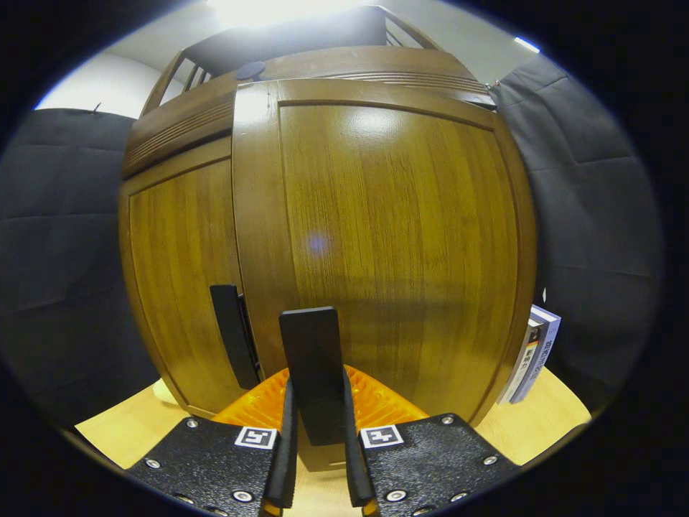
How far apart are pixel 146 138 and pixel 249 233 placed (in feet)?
1.093

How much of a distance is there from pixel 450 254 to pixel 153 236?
335 mm

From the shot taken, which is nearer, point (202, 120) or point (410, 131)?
point (410, 131)

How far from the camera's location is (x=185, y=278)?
0.229m

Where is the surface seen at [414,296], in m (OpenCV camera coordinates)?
(0.052, 0.031, 0.162)

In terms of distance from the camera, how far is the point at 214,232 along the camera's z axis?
0.720ft

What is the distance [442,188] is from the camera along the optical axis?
0.495 feet

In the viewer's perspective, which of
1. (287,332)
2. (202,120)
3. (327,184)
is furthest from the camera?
(202,120)

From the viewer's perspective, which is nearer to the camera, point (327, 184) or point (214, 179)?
point (327, 184)

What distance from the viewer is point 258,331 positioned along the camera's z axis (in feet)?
0.468

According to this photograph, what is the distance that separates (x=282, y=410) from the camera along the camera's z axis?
0.084m

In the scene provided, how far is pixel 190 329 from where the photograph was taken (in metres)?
0.238

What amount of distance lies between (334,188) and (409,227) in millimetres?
58

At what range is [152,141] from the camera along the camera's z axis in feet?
0.702

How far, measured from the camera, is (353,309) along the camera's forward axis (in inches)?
6.20

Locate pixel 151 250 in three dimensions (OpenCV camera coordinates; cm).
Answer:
(-25.6, -1.5, 22.8)

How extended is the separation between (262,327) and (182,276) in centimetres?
16.6

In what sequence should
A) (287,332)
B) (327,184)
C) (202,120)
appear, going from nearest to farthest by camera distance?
(287,332), (327,184), (202,120)

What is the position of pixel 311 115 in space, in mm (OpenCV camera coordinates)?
(-20, -115, 134)

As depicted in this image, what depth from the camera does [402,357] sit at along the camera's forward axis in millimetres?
168

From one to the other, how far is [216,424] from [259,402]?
0.034m

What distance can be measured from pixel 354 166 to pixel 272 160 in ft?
0.179

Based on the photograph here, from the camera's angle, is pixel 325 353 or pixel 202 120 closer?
pixel 325 353
